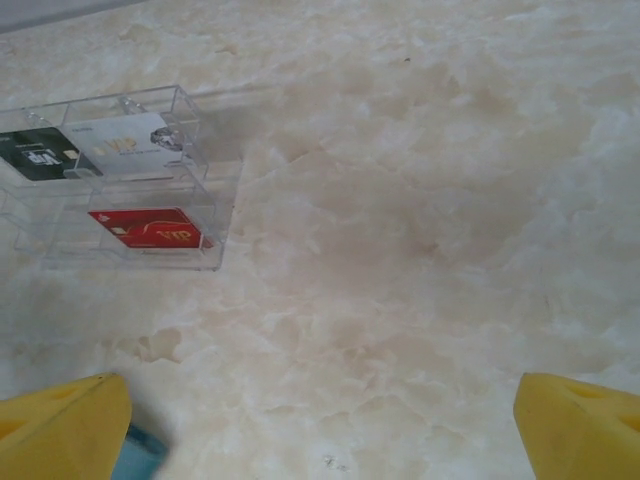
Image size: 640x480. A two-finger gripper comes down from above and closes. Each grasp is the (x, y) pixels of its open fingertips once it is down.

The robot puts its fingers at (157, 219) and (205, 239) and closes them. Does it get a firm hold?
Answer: No

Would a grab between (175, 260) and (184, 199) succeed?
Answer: Yes

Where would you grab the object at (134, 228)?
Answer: [[161, 202], [161, 259]]

